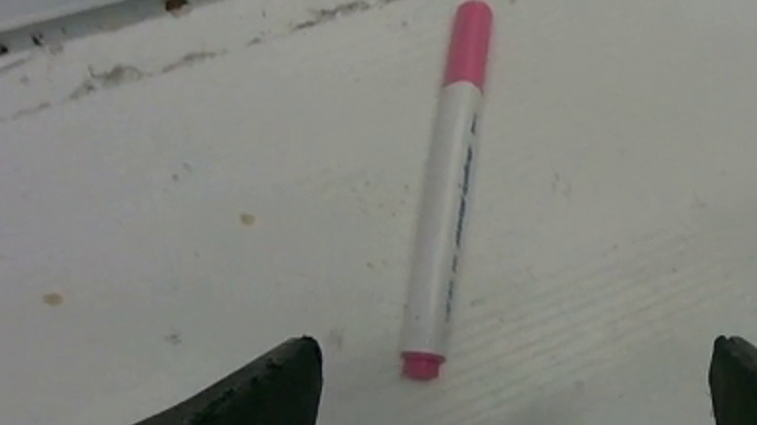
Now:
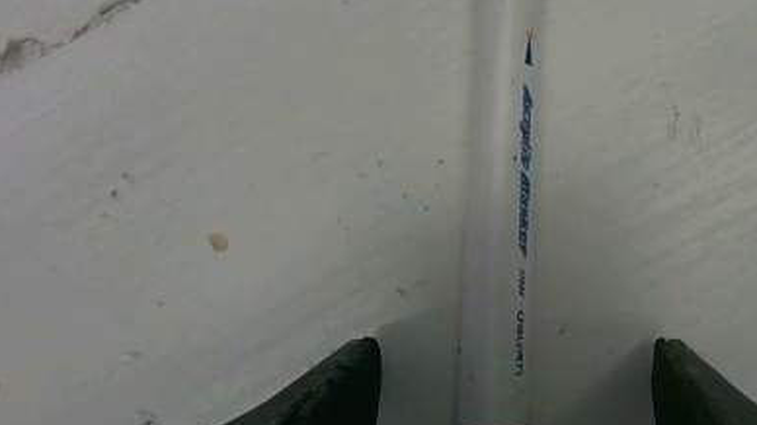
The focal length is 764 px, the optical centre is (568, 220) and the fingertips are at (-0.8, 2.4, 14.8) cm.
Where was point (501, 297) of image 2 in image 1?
[440, 271]
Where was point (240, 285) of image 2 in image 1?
[259, 249]
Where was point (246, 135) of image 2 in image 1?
[277, 152]
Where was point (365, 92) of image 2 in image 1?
[362, 136]
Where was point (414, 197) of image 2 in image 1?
[386, 207]
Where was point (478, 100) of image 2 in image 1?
[436, 151]
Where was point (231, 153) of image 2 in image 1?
[264, 162]
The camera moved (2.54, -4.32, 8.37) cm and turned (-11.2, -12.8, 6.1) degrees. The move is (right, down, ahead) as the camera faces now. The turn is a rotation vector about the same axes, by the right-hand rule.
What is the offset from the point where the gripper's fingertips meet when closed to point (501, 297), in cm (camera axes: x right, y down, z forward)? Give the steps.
Match in image 1: (440, 271)
Lens distortion: small
Without the rotation = (440, 271) rotated by (11.2, 12.8, -6.1) degrees = (610, 125)
Disparity in y = 125 − 297 = -172 px
Pixels from centre = 125 − 220 = -95 px
Depth = (focal length × move down − pixels from centre × move ahead) ÷ disparity = (764 × (-4.32) − (-95) × 8.37) ÷ (-172) = (-3300.48 − (-795.15)) ÷ (-172) = -2505.33 ÷ (-172) = 14.6 cm
Right of the camera = (x − centre x) × depth ÷ focal length = (501 − 568) × 14.6 ÷ 764 = -1.3 cm
Down from the camera = (y − centre y) × depth ÷ focal length = (297 − 220) × 14.6 ÷ 764 = 1.5 cm
Offset = (right, down, depth) − fingertips = (-1.3, 1.5, 14.6) − (-0.8, 2.4, 14.8) = (-0.5, -0.9, -0.2) cm
If I closed now, would that point be between the fingertips? maybe
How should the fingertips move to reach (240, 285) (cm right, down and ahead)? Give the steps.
Match in image 1: (259, 249)
Lens distortion: small
Without the rotation = (259, 249) rotated by (11.2, 12.8, -6.1) degrees = (439, 123)
Disparity in x = 439 − 240 = 199 px
Pixels from centre = 439 − 568 = -129 px
Depth = (focal length × move right − pixels from centre × move ahead) ÷ disparity = (764 × 2.54 − (-129) × 8.37) ÷ 199 = (1940.56 − (-1079.73)) ÷ 199 = 3020.29 ÷ 199 = 15.2 cm
Right of the camera = (x − centre x) × depth ÷ focal length = (240 − 568) × 15.2 ÷ 764 = -6.5 cm
Down from the camera = (y − centre y) × depth ÷ focal length = (285 − 220) × 15.2 ÷ 764 = 1.3 cm
Offset = (right, down, depth) − fingertips = (-6.5, 1.3, 15.2) − (-0.8, 2.4, 14.8) = (-5.7, -1.1, 0.4) cm
If I closed now, would that point be between the fingertips? no
